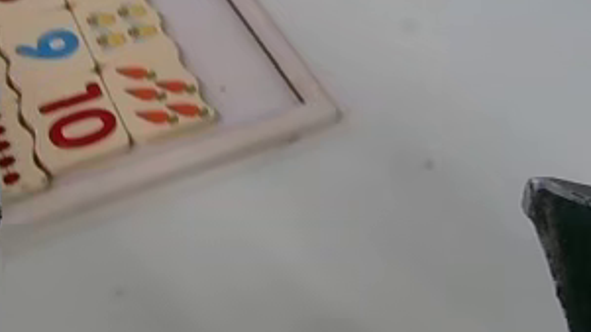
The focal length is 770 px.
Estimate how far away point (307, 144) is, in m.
0.234
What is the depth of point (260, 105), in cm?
24.5
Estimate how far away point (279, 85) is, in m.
0.250
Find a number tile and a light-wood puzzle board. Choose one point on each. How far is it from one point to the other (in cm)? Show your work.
Number tile: pixel (69, 112), depth ≈ 24.3 cm
Light-wood puzzle board: pixel (266, 97), depth ≈ 24.7 cm
Offset in the image plane ≈ 6.3 cm
Depth offset = 24.7 - 24.3 = 0.4 cm
Total distance = √(offset in the image plane² + depth offset²) = √(6.3² + 0.4²) = 6.3 cm
